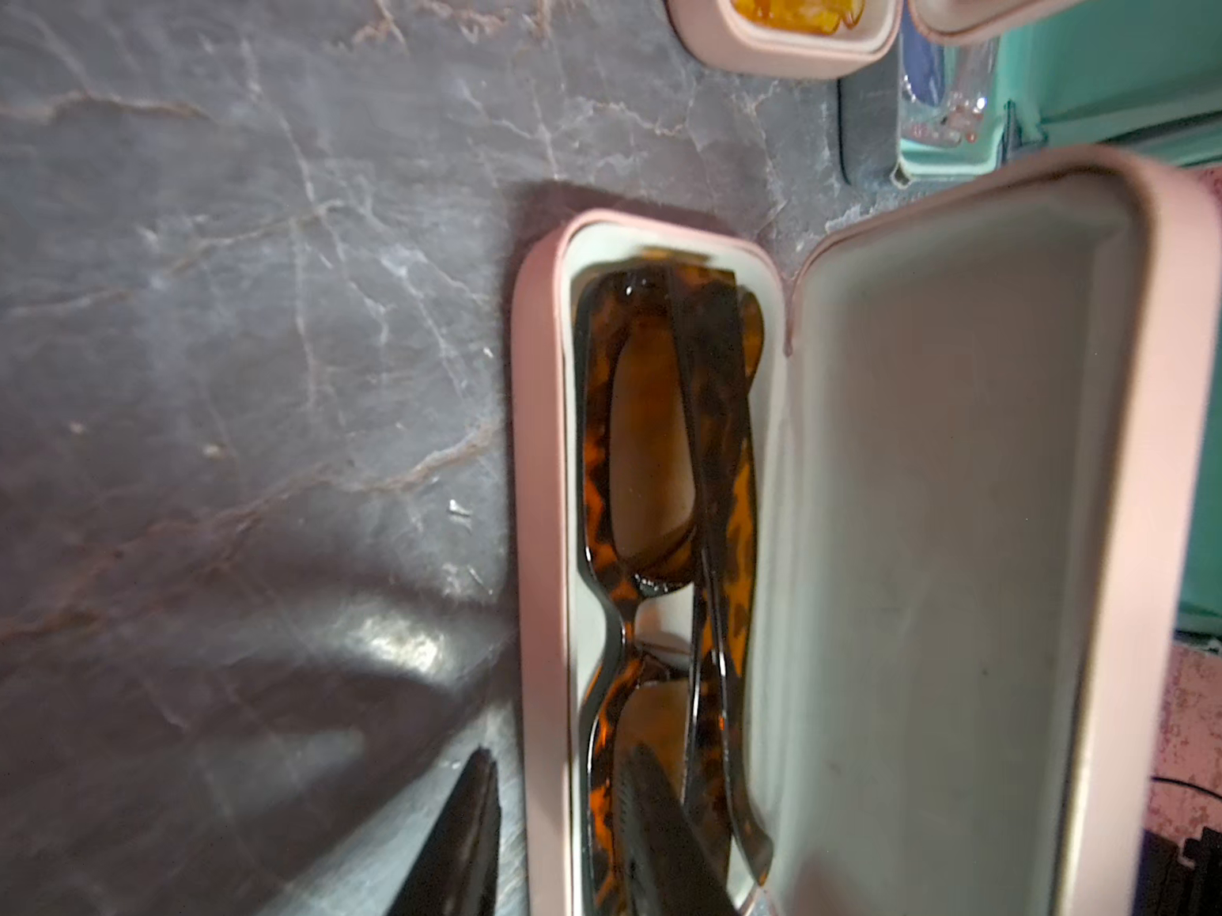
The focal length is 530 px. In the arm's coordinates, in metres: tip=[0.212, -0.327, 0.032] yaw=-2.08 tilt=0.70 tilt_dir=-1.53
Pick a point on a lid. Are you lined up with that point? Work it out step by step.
Lid: pixel (987, 413)
Spot straight below the gripper: (505, 716)
Error right in the image ≈ 0.052 m
Error up in the image ≈ 0.059 m
Image right, in the arm's axes = (cos(yaw), sin(yaw)) = (cos(-2.08), sin(-2.08)) = (-0.487, -0.873)
Image up, in the arm's axes = (-sin(yaw), cos(yaw)) = (0.873, -0.487)
Move = error right * image right + error up * image up = 0.052 * (-0.487, -0.873) + 0.059 * (0.873, -0.487) = (0.026, -0.074) m
Target = tip + move = (0.212, -0.327) + (0.026, -0.074) = (0.238, -0.401) m
Length of the move = sqrt(0.026^2 + (-0.074)^2) = 0.078 m
Lined up (within 0.02 m)? 0.078 >= 0.02, so no
